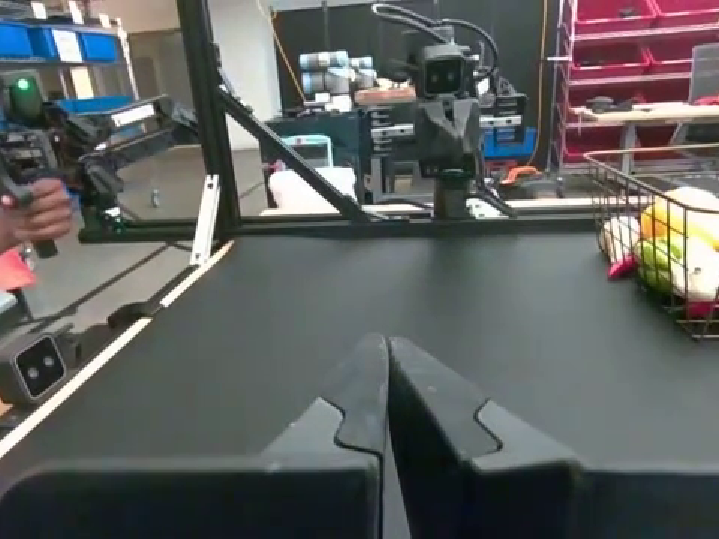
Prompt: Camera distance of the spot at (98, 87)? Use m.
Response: 4.270

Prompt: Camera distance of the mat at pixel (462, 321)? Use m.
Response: 0.494

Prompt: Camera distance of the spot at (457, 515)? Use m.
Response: 0.061

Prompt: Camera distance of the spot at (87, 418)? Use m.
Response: 0.381

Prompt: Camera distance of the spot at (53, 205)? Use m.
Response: 0.597

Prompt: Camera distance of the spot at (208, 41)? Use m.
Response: 0.696

